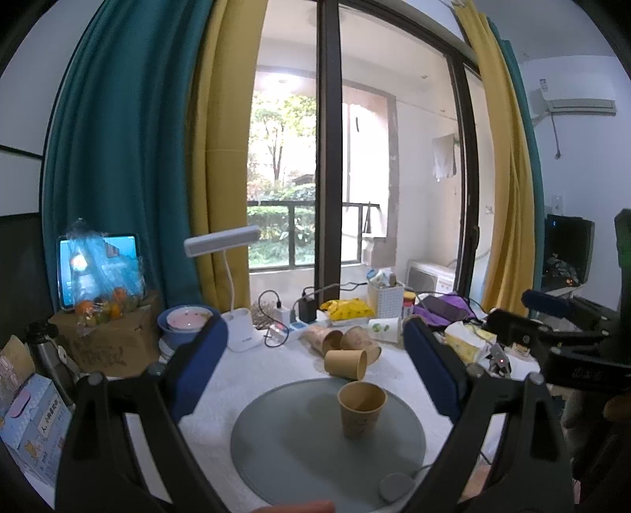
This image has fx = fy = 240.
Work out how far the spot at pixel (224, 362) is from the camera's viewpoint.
500 mm
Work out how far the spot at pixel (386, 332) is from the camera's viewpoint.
582 mm
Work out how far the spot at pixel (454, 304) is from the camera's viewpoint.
686 mm
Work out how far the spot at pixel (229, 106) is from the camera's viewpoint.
455 mm
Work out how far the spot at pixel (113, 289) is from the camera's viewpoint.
408 mm
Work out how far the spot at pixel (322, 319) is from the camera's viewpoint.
701 mm
